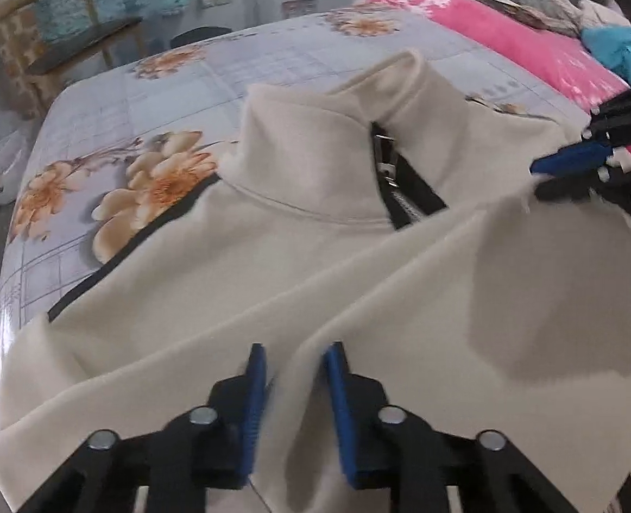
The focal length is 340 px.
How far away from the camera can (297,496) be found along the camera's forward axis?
8.4 cm

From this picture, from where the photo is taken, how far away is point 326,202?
161mm

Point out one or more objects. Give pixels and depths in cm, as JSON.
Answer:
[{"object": "grey floral sheet", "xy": [165, 88], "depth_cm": 28.9}, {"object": "wooden chair", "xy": [76, 48], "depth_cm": 73.8}, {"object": "cream zip-neck jacket", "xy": [198, 274], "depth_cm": 14.6}]

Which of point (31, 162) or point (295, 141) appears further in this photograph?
point (31, 162)

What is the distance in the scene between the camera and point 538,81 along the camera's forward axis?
0.307m

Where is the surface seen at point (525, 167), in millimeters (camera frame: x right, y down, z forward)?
(151, -65, 198)

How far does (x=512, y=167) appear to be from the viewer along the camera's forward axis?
0.644ft

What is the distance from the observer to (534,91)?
0.289m

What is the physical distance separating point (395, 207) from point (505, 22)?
499 millimetres

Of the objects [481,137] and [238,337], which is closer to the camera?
[238,337]

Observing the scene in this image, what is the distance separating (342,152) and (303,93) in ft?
0.122

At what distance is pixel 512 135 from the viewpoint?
0.218 meters

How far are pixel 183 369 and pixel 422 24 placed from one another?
533 mm

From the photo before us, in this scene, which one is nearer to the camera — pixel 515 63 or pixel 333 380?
pixel 333 380

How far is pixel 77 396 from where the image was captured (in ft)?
0.325

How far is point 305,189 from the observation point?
16.0 centimetres

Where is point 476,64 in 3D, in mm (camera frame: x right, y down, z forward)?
(197, -232, 321)

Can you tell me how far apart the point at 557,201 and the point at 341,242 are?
0.133 m
